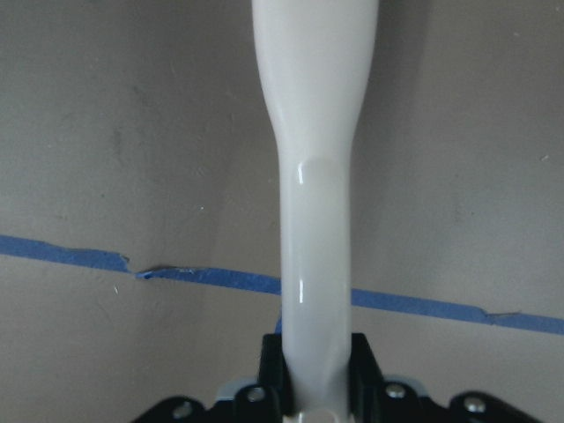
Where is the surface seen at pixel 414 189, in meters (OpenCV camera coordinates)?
(0.061, -0.009, 0.195)

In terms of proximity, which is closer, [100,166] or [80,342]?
[100,166]

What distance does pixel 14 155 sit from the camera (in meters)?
0.18

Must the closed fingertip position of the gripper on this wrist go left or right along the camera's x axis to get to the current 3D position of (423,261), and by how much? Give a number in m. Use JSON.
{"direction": "right", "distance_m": 0.059}

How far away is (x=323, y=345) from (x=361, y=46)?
0.335 feet

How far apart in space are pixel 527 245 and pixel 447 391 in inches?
3.89

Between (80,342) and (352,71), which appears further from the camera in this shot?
(80,342)

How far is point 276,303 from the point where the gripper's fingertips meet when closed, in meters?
0.06

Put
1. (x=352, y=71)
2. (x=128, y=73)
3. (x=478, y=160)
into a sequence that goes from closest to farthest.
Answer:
(x=352, y=71) → (x=128, y=73) → (x=478, y=160)

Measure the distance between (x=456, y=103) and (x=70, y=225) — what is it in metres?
0.18

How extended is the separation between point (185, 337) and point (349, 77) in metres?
0.16

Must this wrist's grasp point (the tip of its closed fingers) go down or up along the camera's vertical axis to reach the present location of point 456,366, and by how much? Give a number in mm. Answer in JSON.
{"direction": "down", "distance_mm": 31}

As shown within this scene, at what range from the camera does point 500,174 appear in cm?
19.5

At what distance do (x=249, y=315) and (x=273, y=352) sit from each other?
7.4cm

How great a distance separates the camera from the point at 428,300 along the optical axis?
8.55 inches

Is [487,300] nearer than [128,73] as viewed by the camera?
No

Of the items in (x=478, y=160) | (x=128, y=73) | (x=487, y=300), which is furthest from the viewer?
(x=487, y=300)

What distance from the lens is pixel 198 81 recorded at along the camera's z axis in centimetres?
17.2

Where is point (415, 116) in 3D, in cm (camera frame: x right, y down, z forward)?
(5.7, -4.1, 18.3)

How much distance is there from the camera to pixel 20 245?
19.2cm

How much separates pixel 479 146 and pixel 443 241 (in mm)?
50

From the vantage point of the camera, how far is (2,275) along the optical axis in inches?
7.72

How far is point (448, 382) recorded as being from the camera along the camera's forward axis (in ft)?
0.78

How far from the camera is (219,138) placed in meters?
0.18

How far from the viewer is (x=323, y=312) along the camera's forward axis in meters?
0.14

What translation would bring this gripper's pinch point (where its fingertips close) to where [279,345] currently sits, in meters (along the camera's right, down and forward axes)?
(-0.014, -0.011, -0.013)

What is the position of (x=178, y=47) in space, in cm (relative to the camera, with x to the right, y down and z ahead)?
(-4.5, -6.6, 16.7)
